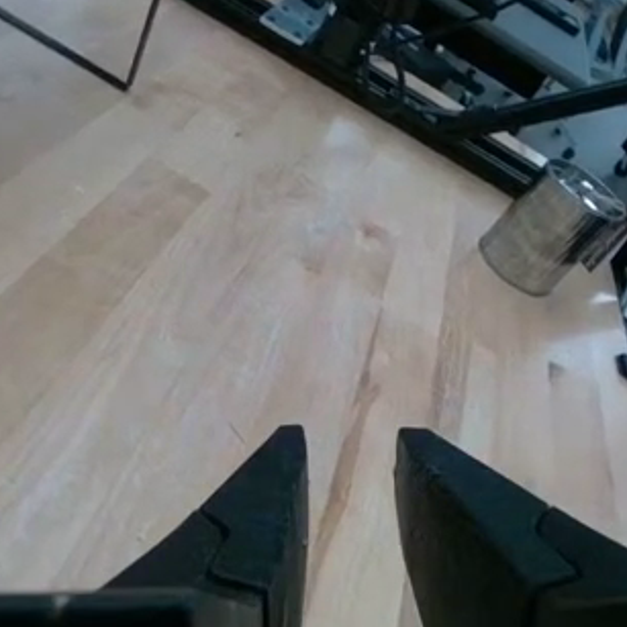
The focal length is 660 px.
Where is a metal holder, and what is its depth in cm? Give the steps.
Position in the image: (556, 227)
Opposite edges: (512, 285), (604, 181)
Apparent span = sqrt((604 - 512)**2 + (285 - 181)**2) = 139 px
Actual span ~ 11.2 cm
Depth = focal length * actual span / apparent span = 660 * 11.2 / 139 = 53.2 cm
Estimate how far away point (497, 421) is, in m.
0.428
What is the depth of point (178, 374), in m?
0.336
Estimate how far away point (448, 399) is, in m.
0.422
